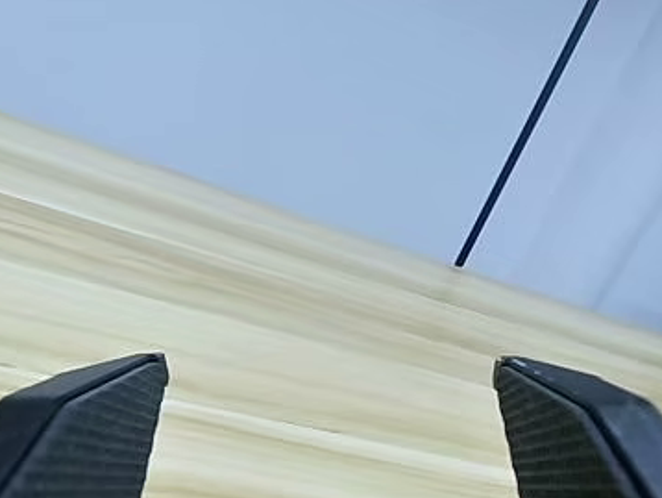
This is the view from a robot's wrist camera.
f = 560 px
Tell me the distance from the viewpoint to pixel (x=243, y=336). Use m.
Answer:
0.447
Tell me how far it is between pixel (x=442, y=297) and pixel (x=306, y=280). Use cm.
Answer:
22.6
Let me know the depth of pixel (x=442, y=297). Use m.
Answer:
0.752
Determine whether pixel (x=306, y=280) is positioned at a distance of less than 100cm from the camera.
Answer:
yes
